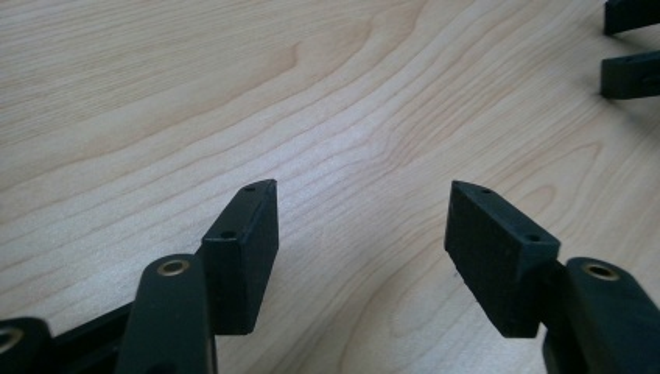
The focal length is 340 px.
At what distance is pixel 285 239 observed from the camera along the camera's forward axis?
120 millimetres

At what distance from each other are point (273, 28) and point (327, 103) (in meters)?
0.055

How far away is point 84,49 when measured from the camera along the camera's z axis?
0.145m

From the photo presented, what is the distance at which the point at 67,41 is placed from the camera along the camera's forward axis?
0.146 metres

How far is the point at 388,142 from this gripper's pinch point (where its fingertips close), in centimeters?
4.8

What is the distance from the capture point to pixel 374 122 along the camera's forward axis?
0.504ft

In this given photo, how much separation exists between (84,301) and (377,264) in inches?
3.64

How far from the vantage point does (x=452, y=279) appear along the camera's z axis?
123mm

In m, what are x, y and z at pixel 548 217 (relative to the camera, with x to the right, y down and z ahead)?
(0.095, 0.013, 0.145)

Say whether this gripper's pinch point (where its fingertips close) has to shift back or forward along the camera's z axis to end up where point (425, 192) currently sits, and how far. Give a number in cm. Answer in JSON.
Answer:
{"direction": "forward", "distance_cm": 2.7}

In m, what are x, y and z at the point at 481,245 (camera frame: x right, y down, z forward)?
(0.037, 0.014, 0.083)

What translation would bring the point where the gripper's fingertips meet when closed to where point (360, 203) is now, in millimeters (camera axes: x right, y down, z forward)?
(2, -1, 19)

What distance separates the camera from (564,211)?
0.149 meters

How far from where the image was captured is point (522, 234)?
0.234ft

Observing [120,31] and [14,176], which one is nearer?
[14,176]

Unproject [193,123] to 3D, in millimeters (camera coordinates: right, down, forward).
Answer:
(-55, -26, 136)

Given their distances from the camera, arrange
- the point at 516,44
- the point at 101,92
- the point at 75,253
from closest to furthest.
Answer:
the point at 75,253, the point at 101,92, the point at 516,44

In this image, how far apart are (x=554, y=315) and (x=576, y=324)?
0.034 ft

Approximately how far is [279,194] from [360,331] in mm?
56

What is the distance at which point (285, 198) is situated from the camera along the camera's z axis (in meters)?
0.127

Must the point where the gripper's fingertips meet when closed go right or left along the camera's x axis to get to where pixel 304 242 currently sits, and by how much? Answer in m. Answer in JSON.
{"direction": "left", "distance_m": 0.019}

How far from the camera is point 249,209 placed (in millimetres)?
81

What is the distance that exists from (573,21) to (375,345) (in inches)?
10.36

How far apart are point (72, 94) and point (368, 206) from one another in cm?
12.5

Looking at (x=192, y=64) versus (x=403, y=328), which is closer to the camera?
(x=403, y=328)

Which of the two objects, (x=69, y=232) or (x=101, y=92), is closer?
(x=69, y=232)

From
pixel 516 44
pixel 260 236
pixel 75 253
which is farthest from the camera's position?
pixel 516 44
